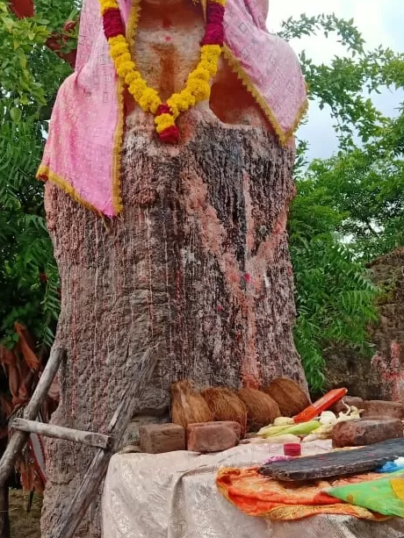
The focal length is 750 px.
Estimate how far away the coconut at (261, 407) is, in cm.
327.3
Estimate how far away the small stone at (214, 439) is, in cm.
283.8
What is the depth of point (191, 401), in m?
3.076
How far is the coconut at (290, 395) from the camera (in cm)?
345.1
